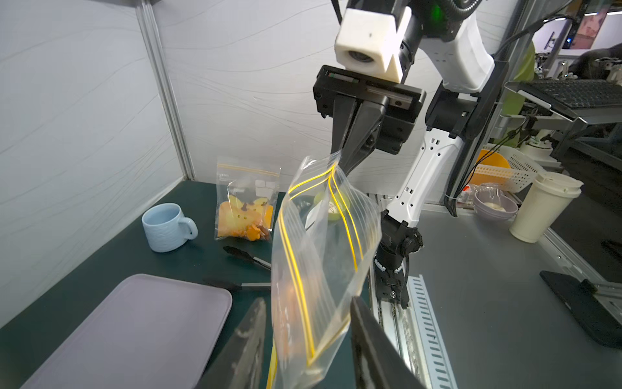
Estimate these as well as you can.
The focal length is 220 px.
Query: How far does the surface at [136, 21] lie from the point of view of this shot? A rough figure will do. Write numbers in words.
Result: Six hundred fifty millimetres
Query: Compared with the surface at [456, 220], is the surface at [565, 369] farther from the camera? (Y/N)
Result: N
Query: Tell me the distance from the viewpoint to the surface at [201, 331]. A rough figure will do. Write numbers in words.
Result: Four hundred twenty-four millimetres
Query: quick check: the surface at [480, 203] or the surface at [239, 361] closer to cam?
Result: The surface at [239, 361]
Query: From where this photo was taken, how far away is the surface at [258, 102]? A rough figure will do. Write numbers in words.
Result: Seven hundred thirty-seven millimetres
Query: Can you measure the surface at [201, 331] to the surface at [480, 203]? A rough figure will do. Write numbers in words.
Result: Eight hundred thirty-five millimetres
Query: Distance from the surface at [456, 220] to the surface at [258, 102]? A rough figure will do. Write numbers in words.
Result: Seven hundred fifty millimetres
